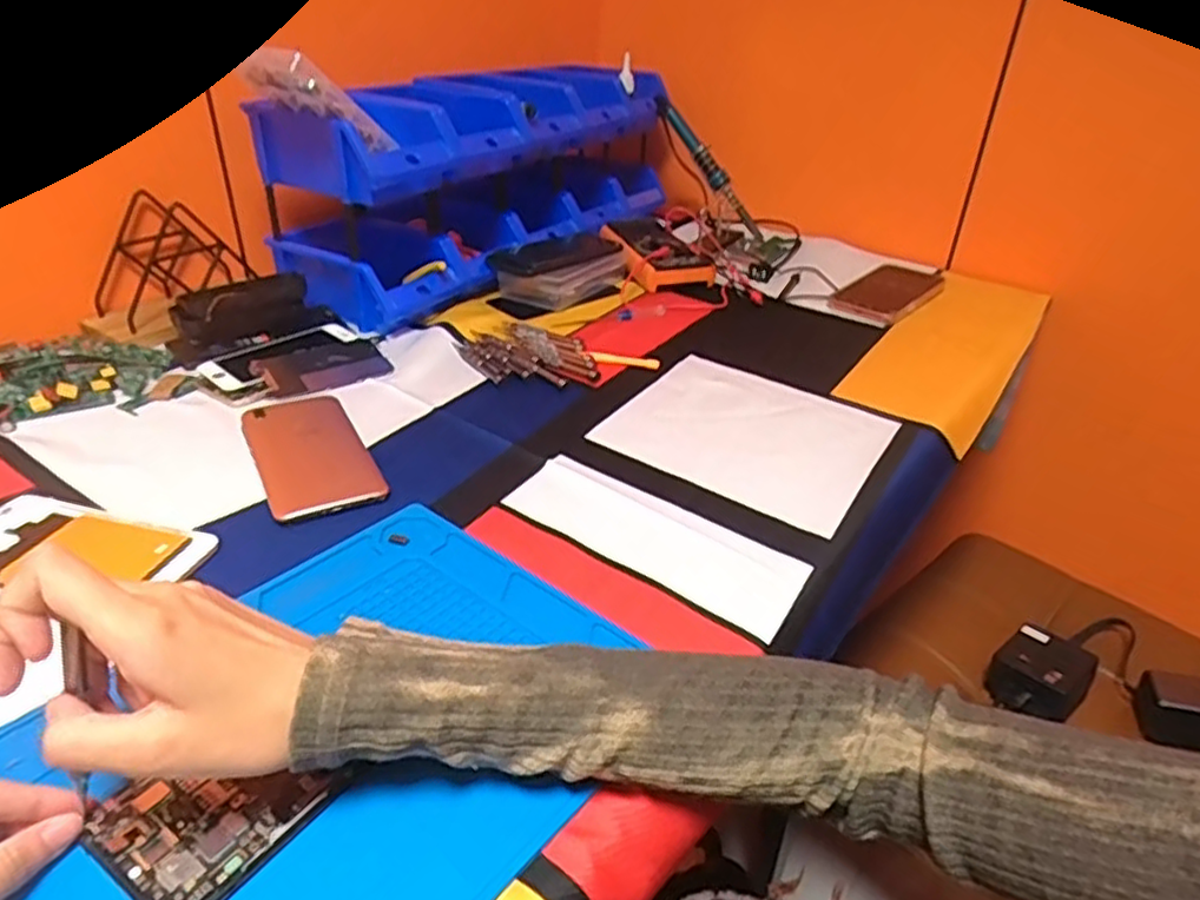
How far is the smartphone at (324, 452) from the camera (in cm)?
55.9
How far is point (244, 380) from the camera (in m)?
0.684
